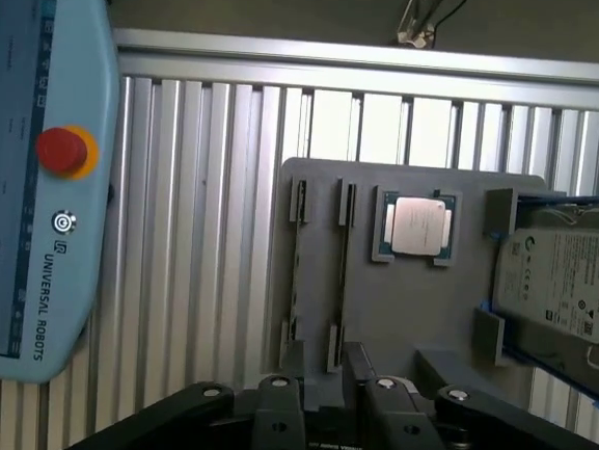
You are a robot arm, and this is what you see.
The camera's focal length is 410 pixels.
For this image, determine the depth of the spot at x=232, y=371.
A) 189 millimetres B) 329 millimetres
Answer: B
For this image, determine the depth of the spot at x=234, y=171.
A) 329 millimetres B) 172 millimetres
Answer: A
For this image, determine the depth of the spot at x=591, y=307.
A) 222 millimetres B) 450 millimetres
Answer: A
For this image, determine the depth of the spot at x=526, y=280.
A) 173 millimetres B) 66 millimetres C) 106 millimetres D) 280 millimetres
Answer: D
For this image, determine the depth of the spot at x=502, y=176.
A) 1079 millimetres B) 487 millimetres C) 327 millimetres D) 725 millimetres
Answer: C
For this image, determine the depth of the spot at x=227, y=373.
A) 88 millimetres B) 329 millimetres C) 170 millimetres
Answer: B
